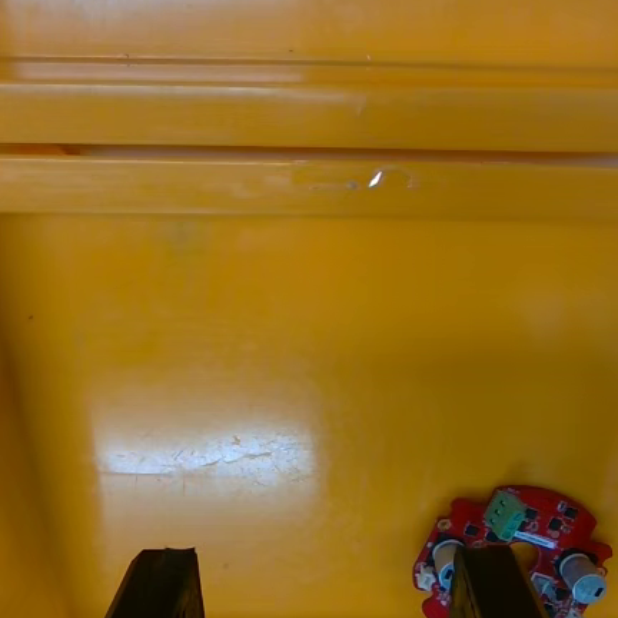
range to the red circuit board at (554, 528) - 25.8 centimetres
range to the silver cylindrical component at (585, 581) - 25.2 centimetres
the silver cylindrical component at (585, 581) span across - 1.6 centimetres
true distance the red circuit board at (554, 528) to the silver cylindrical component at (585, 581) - 2.6 centimetres
